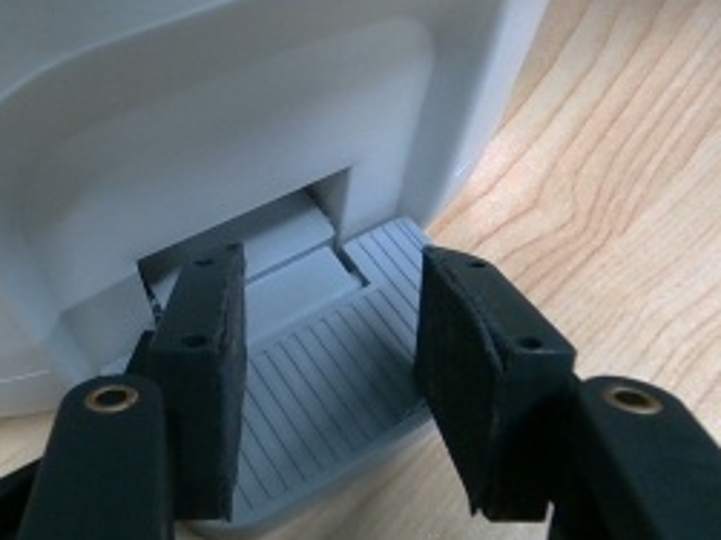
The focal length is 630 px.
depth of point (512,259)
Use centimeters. It's about 14.4 cm away.
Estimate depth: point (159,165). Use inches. About 3.2 in.
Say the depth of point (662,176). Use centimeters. I'd say 16.4 cm.
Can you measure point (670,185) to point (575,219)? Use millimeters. That's roughly 28 mm.
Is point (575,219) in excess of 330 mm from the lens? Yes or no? No
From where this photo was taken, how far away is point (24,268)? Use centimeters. It's 7.4 cm away.
